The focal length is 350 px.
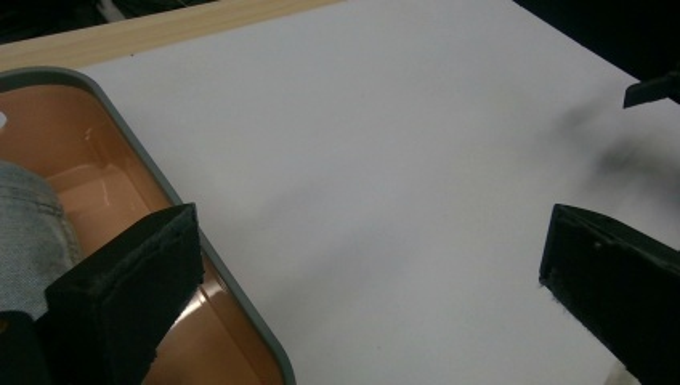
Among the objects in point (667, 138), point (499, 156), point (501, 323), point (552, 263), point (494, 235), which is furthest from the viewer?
point (667, 138)

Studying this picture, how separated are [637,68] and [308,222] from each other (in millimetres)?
667

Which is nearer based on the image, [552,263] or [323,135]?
[552,263]

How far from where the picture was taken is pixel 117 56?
15.40 inches

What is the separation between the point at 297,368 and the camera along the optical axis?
0.229m

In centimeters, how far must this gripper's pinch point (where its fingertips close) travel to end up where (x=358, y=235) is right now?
18.3

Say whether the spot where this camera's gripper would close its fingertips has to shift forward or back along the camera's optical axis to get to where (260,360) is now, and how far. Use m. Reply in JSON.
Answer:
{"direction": "forward", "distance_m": 0.063}

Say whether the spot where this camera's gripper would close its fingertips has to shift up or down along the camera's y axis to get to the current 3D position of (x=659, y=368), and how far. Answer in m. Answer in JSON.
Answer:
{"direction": "down", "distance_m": 0.025}

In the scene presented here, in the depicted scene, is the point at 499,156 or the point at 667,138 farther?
the point at 667,138

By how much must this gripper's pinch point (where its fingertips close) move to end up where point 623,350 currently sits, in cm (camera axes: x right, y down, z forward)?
(4.5, 2.4, -4.5)

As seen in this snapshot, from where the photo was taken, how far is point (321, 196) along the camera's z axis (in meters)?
0.308

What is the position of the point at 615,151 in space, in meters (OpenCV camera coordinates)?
(0.336, -0.049, 0.419)

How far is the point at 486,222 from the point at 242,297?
0.247 m

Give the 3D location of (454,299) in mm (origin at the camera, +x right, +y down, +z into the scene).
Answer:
(93, 86, 276)

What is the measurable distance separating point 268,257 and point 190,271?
0.192 meters

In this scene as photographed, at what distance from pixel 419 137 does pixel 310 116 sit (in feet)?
0.387

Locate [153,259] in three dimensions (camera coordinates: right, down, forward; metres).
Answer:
(-0.036, 0.013, 0.066)

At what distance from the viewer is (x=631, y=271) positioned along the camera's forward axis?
0.065m

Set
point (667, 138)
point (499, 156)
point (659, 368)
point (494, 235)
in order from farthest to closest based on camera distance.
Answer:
point (667, 138), point (499, 156), point (494, 235), point (659, 368)

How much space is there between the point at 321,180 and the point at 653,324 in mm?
268

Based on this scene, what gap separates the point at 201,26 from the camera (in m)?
0.450

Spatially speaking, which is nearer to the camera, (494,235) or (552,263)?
(552,263)

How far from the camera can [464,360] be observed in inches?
9.89

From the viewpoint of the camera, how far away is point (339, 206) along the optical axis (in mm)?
306

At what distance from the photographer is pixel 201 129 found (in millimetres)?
327

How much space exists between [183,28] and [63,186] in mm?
271

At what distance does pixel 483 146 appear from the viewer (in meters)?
0.381
